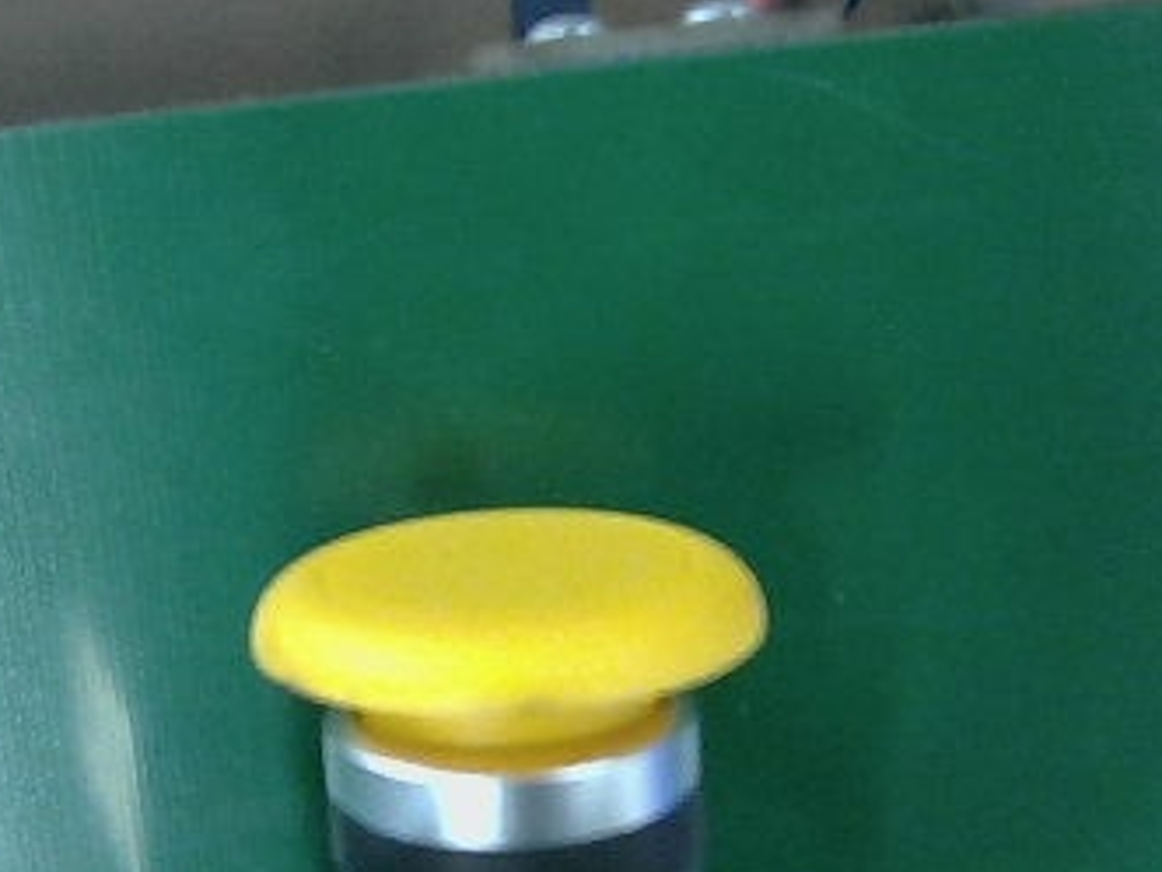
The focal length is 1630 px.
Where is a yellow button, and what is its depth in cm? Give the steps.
Position in the image: (502, 632)
Endpoints: (253, 637), (761, 637)
Apparent size = 761 - 253 = 508 px
Real size ≈ 4.3 cm
Depth = focal length × real size / apparent size = 1630 × 4.3 / 508 = 13.8 cm
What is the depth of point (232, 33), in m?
0.22
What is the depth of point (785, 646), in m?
0.16
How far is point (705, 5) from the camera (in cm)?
21.6
